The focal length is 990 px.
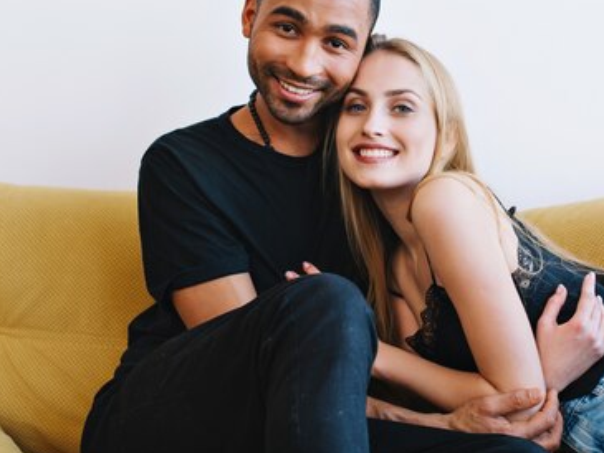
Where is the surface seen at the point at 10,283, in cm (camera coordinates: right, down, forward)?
(-53, 10, 184)

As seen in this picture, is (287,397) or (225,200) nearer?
(287,397)

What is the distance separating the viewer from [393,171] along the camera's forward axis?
150 centimetres

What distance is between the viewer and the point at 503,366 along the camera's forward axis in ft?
4.41

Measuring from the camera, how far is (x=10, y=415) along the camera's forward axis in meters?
1.79

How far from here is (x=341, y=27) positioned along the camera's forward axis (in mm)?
1548

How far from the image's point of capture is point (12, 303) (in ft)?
6.05

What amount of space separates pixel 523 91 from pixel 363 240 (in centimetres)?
64

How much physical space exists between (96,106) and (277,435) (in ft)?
4.27

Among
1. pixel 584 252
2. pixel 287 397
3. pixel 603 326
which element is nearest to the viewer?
pixel 287 397

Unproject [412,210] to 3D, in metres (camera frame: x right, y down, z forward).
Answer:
(0.16, -0.02, 1.43)

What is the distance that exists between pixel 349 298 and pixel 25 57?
131 cm

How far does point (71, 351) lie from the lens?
1816 millimetres

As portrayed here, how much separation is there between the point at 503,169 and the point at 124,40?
2.78 feet

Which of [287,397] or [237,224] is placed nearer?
[287,397]

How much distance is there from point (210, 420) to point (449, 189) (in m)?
0.48

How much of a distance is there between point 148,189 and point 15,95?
74 centimetres

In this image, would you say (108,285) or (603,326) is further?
(108,285)

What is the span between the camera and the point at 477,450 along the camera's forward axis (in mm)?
1236

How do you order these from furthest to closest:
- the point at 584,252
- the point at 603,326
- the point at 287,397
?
the point at 584,252
the point at 603,326
the point at 287,397

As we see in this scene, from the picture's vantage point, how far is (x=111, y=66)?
213cm

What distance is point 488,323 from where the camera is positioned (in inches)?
52.6

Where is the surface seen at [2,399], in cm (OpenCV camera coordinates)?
(-53, 31, 180)
